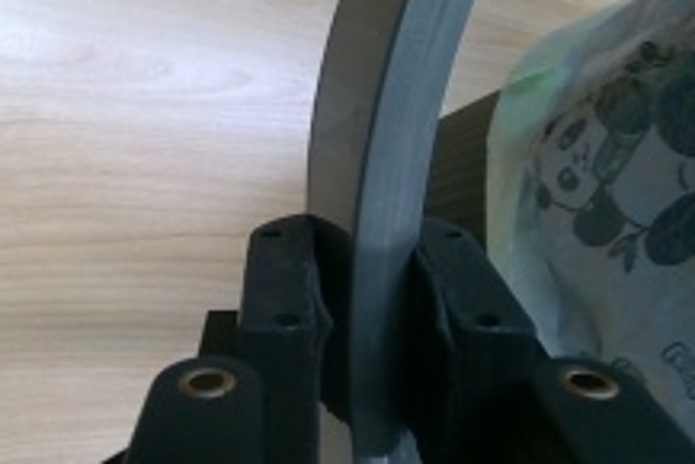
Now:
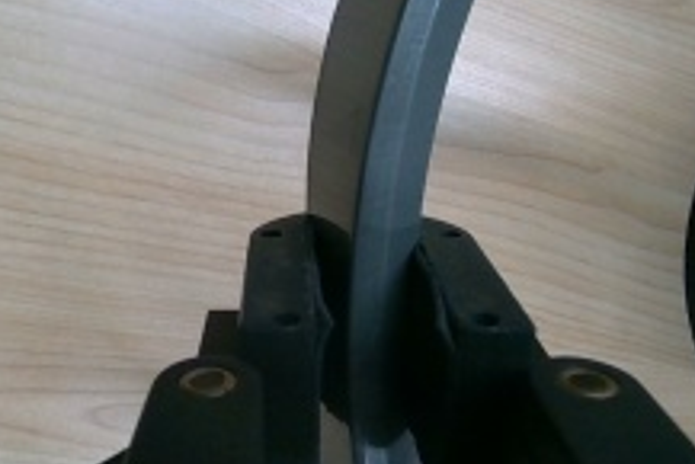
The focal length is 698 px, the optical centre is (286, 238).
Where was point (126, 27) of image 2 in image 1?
out of view
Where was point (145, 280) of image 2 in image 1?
out of view
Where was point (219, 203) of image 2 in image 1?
out of view
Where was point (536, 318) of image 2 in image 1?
hidden
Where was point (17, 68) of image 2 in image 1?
out of view
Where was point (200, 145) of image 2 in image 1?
out of view
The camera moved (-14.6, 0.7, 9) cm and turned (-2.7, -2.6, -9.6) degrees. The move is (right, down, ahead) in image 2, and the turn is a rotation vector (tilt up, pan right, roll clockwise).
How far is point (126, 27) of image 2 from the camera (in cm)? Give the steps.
In image 1: out of view, so can't triangulate
Depth ≈ 23.1 cm
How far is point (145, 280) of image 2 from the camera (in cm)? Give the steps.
In image 1: out of view, so can't triangulate
Depth ≈ 23.6 cm
